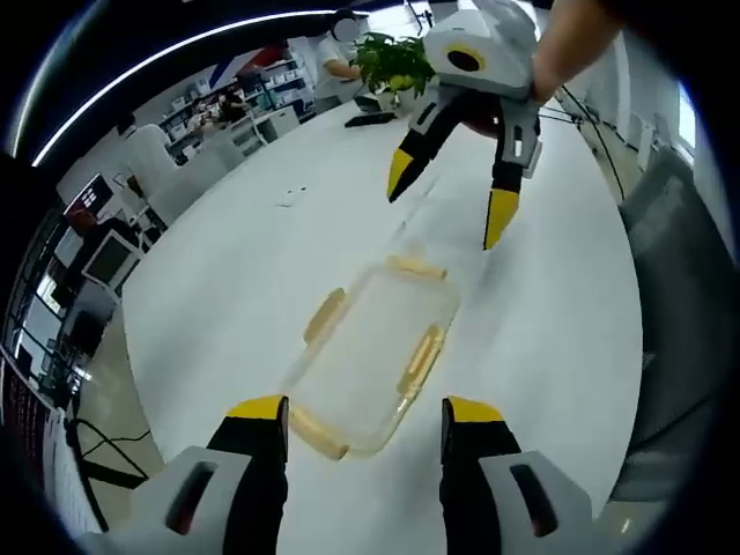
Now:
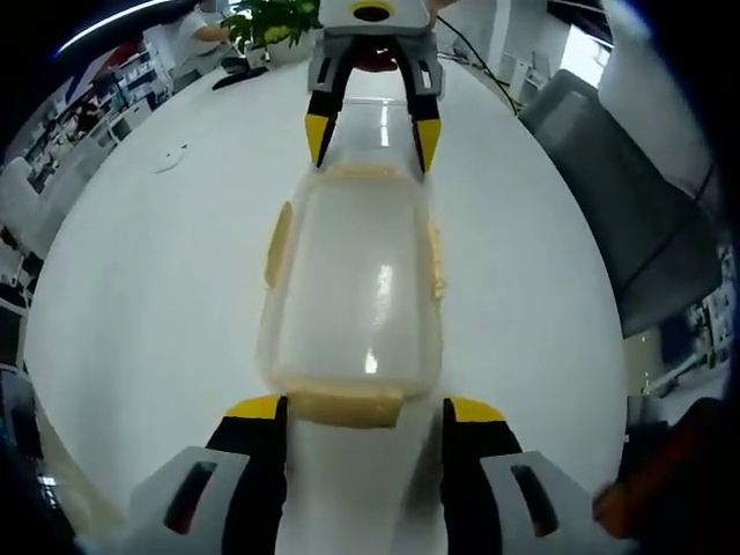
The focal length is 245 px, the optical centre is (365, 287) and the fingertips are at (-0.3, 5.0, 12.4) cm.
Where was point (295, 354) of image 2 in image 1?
[308, 391]
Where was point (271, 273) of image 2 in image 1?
[309, 336]
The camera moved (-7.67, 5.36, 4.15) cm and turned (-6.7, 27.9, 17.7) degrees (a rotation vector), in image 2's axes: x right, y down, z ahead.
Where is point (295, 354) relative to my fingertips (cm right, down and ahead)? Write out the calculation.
In image 1: (308, 391)
Lens distortion: small
Without the rotation = (308, 391) rotated by (6.7, -27.9, -17.7) degrees = (204, 413)
Parallax in x = 204 - 295 = -91 px
Pixels from centre = 204 - 365 = -161 px
Depth = (focal length * move right - pixels from centre * move ahead) / parallax = (245 * (-7.67) - (-161) * 4.15) / (-91) = (-1879.15 - (-668.15)) / (-91) = -1211 / (-91) = 13.3 cm
Right of the camera ~ -4.0 cm
Down from the camera ~ 3.9 cm
Offset = (right, down, depth) - fingertips = (-4.0, 3.9, 13.3) - (-0.3, 5.0, 12.4) = (-3.7, -1.1, 0.9) cm
If I closed now, would that point be between the fingertips? maybe
